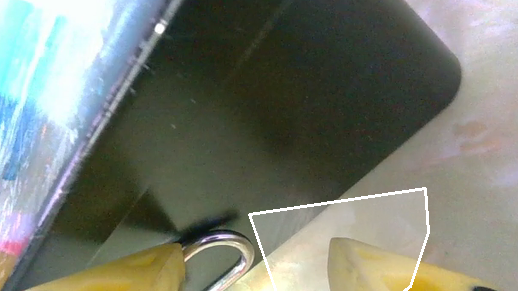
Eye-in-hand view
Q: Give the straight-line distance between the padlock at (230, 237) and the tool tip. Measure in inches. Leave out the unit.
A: 0.3
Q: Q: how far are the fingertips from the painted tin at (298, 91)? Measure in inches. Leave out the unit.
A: 2.0
